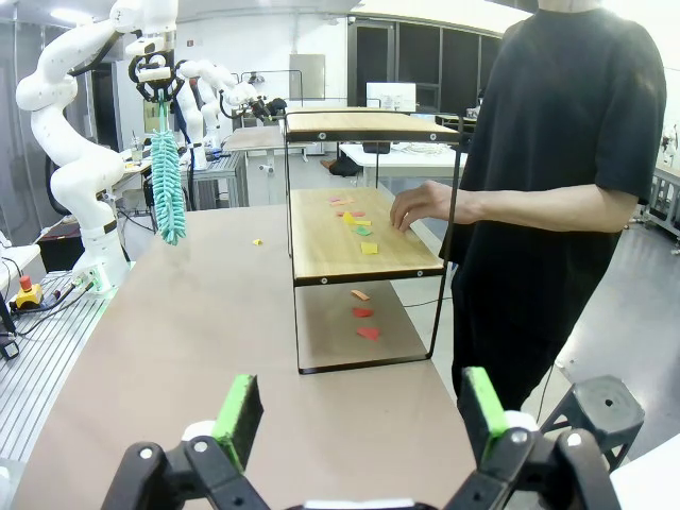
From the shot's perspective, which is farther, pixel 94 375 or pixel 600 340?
pixel 600 340

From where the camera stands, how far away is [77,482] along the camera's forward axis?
0.357 metres

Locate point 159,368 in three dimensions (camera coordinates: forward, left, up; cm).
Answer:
(56.6, 27.7, -16.2)

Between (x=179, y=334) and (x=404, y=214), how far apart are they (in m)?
0.438

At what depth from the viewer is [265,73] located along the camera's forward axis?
5.768 m

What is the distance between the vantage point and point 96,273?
3.276 ft

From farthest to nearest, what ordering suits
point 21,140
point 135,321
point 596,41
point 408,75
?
1. point 408,75
2. point 21,140
3. point 135,321
4. point 596,41

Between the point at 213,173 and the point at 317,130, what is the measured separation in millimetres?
2190

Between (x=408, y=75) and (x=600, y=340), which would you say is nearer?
(x=600, y=340)

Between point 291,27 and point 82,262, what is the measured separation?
5930 millimetres

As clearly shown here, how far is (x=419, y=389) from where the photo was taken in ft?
1.624

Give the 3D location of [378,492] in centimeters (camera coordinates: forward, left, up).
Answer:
(36.0, -4.8, -23.7)

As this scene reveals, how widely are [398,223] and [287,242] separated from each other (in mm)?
438

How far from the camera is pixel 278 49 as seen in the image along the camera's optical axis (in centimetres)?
561.3

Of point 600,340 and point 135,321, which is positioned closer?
point 135,321

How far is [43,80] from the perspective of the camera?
29.44 inches

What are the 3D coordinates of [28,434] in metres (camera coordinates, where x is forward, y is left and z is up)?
(0.578, 0.643, -0.352)

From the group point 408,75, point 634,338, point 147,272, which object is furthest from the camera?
point 408,75

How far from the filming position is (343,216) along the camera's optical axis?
0.674 meters

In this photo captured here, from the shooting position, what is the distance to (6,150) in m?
2.959

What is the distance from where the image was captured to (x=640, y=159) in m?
0.389

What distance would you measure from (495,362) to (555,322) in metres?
0.159

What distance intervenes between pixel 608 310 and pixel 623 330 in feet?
0.724
